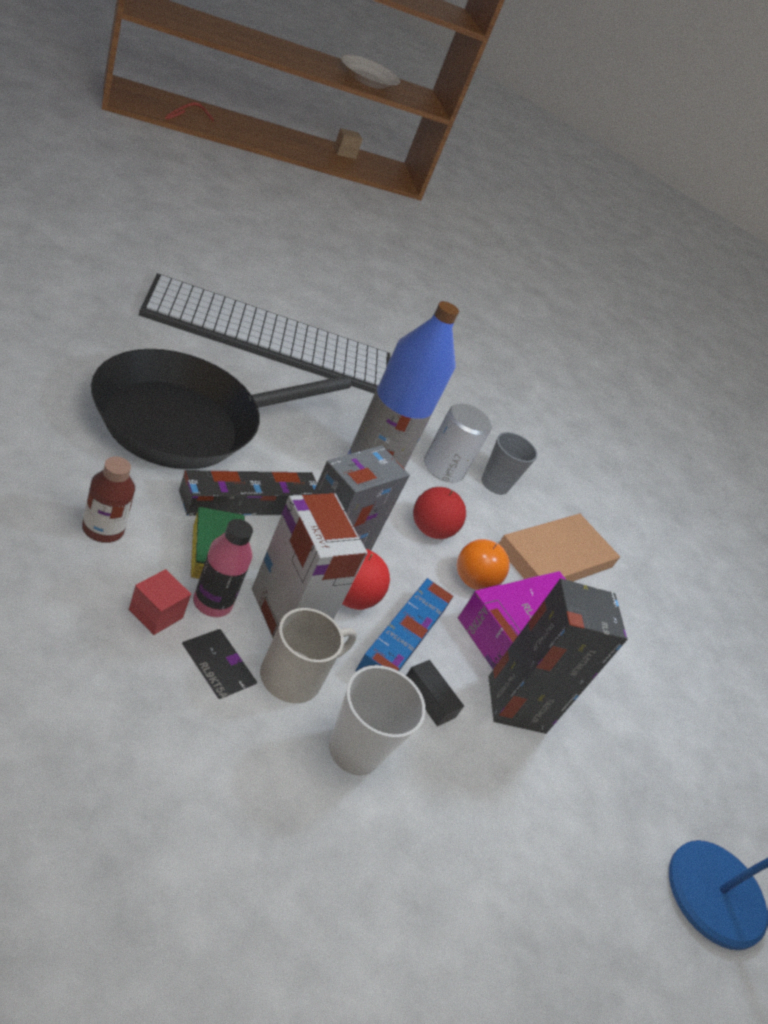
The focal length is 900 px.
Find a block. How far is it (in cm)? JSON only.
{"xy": [159, 601], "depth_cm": 101.6}
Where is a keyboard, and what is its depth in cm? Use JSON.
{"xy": [263, 333], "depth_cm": 154.0}
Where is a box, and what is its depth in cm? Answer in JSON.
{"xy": [308, 559], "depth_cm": 100.4}
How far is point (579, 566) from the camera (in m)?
1.375
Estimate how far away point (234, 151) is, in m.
2.068
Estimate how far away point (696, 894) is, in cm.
103.1
